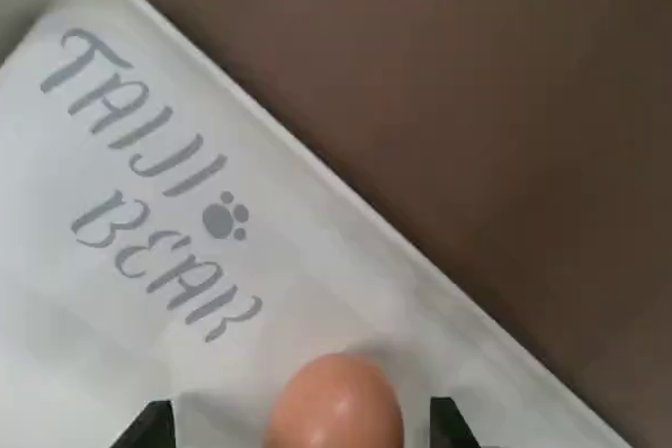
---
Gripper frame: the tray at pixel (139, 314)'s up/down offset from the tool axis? up 3.3 centimeters
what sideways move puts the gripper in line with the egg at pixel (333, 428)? right 1.0 centimeters
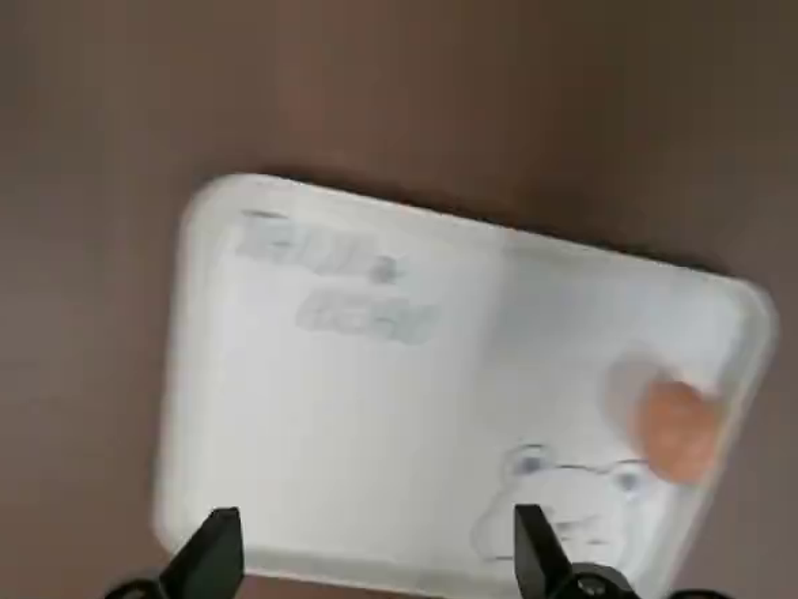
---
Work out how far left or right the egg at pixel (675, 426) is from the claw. right 14.8 centimeters
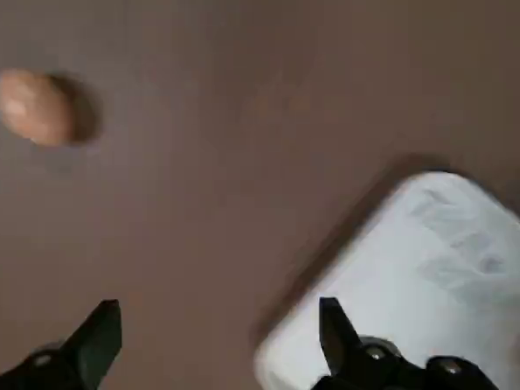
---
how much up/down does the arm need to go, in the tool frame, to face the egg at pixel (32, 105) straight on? up 9.8 centimeters
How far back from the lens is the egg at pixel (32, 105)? 23.3 centimeters
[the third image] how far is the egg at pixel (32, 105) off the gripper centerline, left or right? left 13.7 centimeters
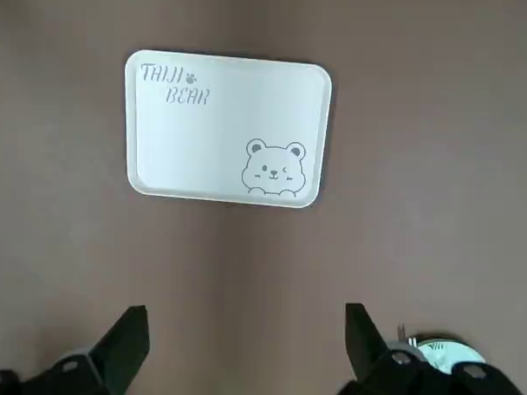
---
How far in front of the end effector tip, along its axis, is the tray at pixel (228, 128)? 38.4 centimeters
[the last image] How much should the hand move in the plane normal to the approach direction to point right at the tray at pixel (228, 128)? left 5.5 centimeters / up 10.5 centimeters
